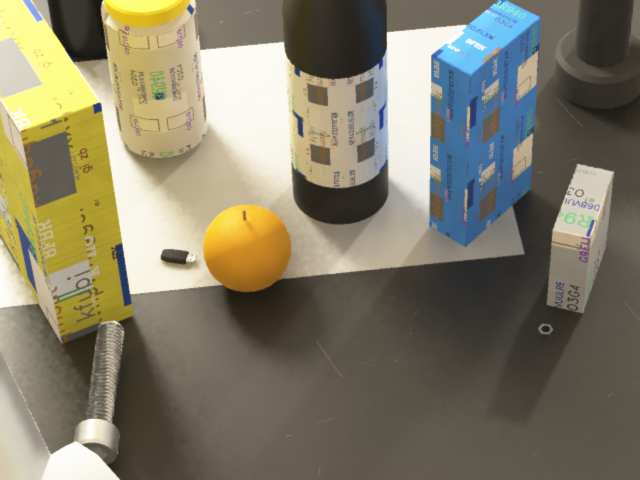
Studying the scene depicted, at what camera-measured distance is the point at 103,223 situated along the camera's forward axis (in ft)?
4.478

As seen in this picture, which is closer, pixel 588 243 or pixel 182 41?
pixel 588 243

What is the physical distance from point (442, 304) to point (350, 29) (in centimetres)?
22.2

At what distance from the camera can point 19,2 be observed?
4.484 ft

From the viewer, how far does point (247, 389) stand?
4.563 ft

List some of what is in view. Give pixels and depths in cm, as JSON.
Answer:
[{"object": "plug", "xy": [177, 256], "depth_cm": 147.7}, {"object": "bolt", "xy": [103, 395], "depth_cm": 136.1}]

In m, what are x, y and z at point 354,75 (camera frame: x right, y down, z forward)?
(0.025, -0.119, 1.396)

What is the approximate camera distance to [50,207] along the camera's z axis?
133.0 cm

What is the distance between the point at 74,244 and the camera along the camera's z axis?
1364 mm

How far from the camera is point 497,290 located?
1450mm

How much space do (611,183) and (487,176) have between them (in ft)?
0.308

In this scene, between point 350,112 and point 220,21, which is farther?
point 220,21

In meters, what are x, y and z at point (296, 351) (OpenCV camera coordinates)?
(-0.017, 0.082, 1.414)

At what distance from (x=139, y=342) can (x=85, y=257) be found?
0.086 m

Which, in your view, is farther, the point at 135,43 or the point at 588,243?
the point at 135,43

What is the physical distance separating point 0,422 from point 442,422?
49.4 centimetres

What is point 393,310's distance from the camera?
4.722 ft

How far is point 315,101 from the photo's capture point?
1.416 metres
